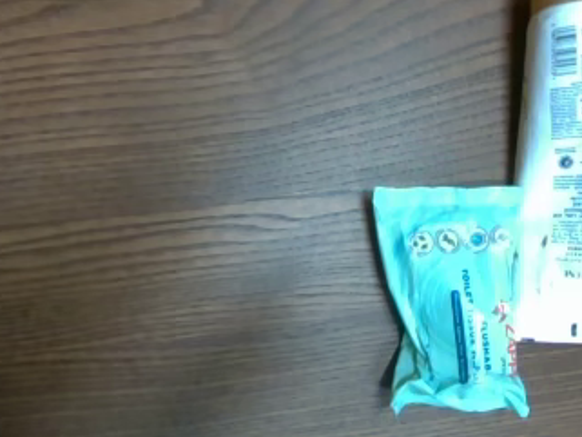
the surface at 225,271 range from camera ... 0.33 m.
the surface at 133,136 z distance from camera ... 0.33 m.
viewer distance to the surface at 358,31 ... 0.35 m.
